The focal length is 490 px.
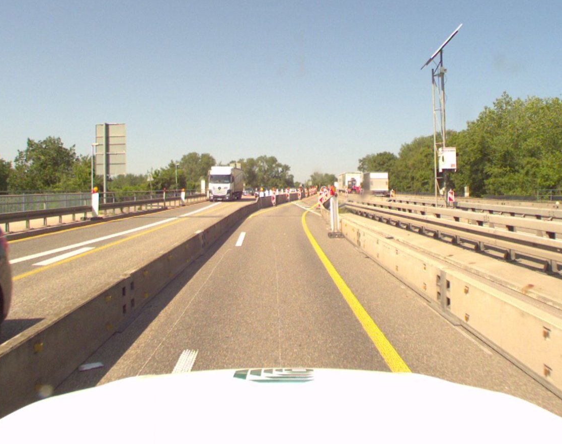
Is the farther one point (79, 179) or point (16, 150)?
point (16, 150)

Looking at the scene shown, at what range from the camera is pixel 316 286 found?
7489 millimetres

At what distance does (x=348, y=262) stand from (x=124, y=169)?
30780mm

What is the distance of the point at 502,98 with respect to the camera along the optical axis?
188ft

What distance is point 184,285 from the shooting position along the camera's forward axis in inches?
302

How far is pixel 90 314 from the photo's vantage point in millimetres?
4518

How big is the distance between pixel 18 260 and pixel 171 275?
133 inches

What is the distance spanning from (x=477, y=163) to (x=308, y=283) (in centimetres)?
5979

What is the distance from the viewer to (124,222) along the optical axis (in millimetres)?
21744

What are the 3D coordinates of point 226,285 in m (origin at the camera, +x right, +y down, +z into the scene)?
(-0.86, 0.96, 7.71)

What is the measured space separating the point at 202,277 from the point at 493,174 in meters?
57.3

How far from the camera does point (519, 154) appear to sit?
187 feet

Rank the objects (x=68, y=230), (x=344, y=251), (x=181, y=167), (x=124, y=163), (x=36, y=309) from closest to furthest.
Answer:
(x=36, y=309) < (x=344, y=251) < (x=68, y=230) < (x=124, y=163) < (x=181, y=167)

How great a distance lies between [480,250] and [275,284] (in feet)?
16.7

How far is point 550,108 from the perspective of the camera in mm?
53907

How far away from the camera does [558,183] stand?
1817 inches

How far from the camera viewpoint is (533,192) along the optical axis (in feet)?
157

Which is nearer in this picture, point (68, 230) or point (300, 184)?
point (68, 230)

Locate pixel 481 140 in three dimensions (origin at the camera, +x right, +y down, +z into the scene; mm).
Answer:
(23021, -9280, 56591)

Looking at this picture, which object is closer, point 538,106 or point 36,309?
point 36,309

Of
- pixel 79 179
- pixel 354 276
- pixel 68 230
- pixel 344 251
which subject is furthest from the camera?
pixel 79 179

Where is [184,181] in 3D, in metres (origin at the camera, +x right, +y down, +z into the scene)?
(-13.67, -5.66, 68.91)

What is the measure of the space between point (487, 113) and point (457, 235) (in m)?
53.3
